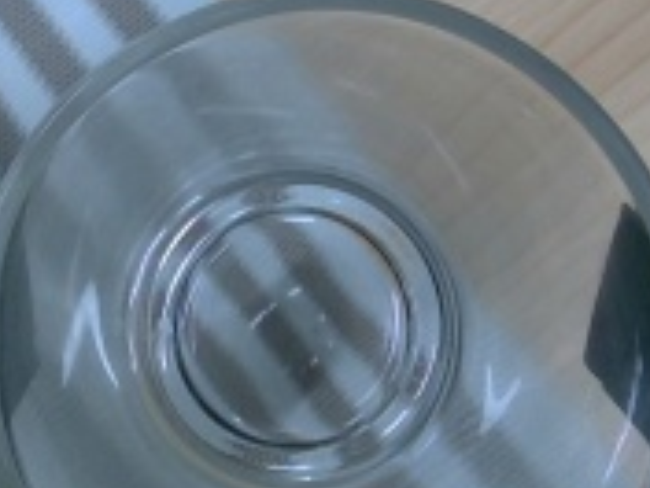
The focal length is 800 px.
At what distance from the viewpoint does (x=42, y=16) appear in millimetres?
199

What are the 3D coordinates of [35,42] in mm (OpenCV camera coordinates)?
(-75, -52, 199)

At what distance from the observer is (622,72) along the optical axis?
20.0cm

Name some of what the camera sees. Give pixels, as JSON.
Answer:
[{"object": "clear tumbler", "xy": [326, 327]}]

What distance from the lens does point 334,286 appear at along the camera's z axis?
0.512 ft

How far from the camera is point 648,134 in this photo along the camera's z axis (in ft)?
0.652

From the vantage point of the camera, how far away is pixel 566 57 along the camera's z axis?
0.200 metres

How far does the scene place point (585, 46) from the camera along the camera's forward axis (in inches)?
7.89

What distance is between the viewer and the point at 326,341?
0.517ft

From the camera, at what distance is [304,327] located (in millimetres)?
158
